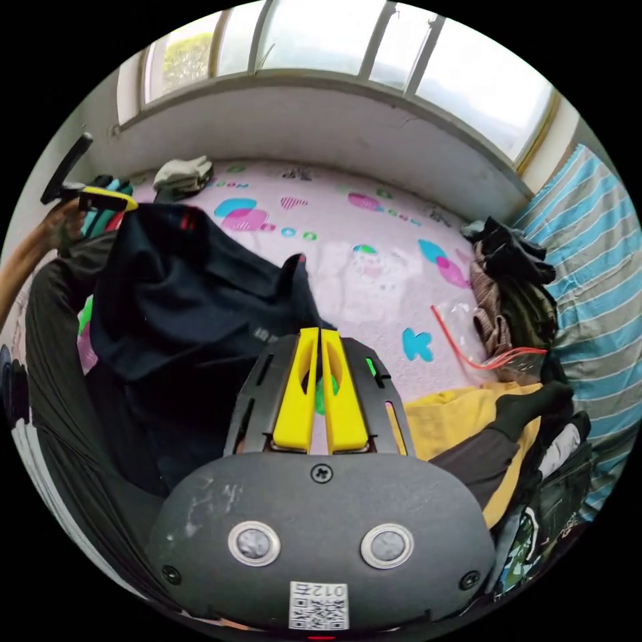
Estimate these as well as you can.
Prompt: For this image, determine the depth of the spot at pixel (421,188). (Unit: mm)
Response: 851 mm

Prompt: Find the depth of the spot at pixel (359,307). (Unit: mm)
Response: 461 mm

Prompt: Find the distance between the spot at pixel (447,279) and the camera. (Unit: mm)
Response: 592 mm

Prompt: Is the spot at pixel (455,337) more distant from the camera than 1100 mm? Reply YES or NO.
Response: NO

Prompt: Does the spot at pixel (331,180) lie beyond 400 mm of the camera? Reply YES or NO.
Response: YES

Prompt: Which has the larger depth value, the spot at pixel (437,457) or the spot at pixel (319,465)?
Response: The spot at pixel (437,457)

